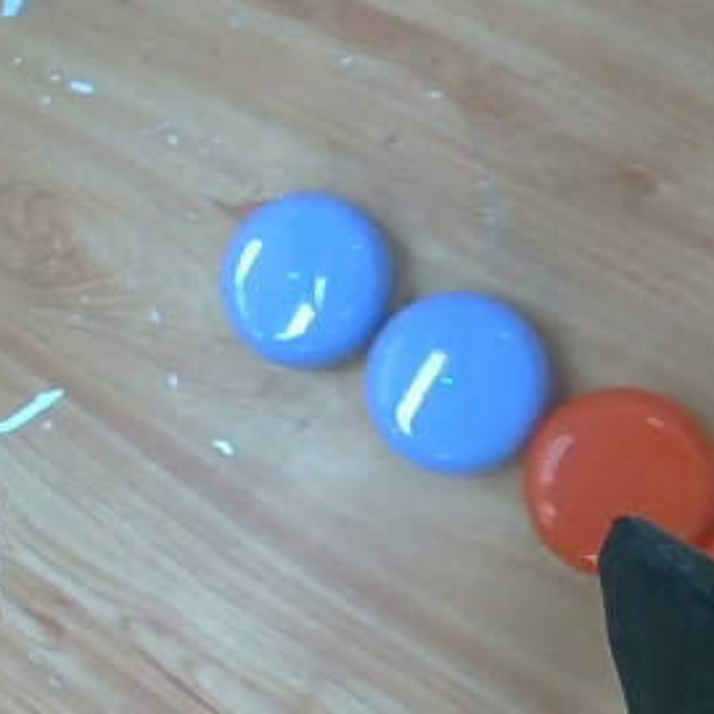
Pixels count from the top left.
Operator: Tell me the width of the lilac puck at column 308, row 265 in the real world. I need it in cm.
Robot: The lilac puck at column 308, row 265: about 4.8 cm.
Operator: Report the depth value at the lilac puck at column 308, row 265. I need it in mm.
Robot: That's 282 mm.
